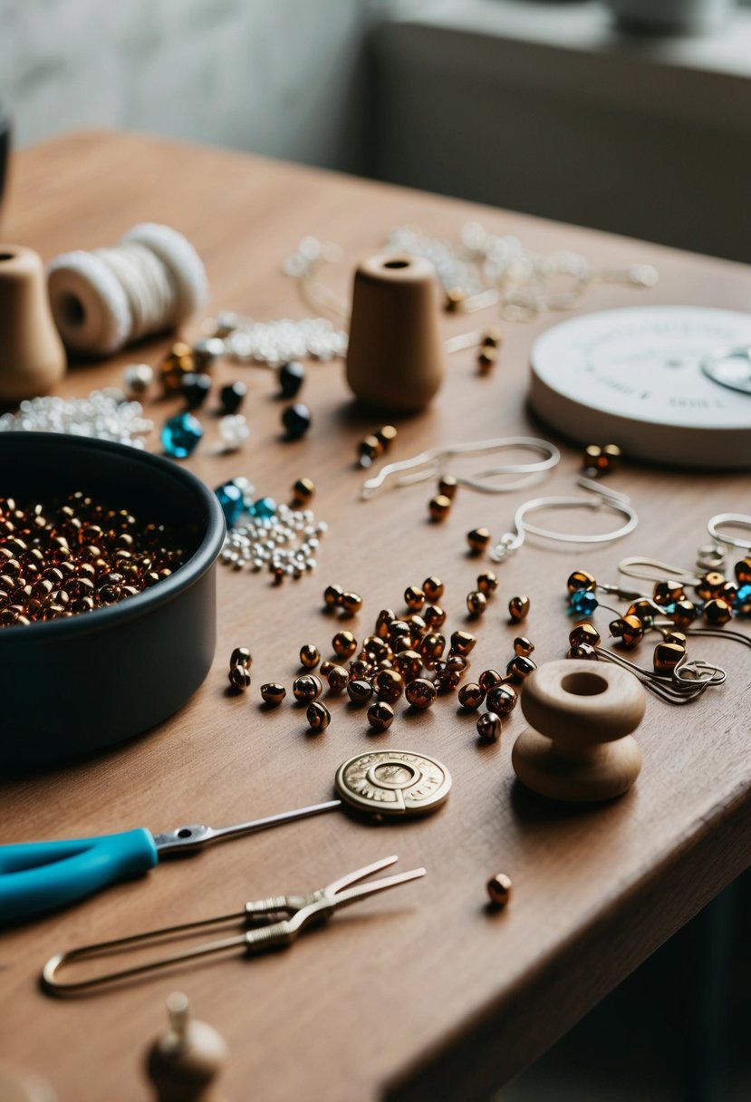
In this image, the depth of the wooden bead cap at x=395, y=334 is roughly 66.8 cm.
Of the small wooden peg at x=579, y=730 and the silver wire loop at x=475, y=480, the one nearer the lens is the small wooden peg.
Given the spool of white thread at x=126, y=289 and the metal tweezers, the farther one from the lens is the spool of white thread.
distance from the metal tweezers at x=246, y=940 to the spool of white thread at x=126, y=289 is roughly 31.5 cm
In this image, the depth of point x=116, y=345 is roughly 71.3 cm.
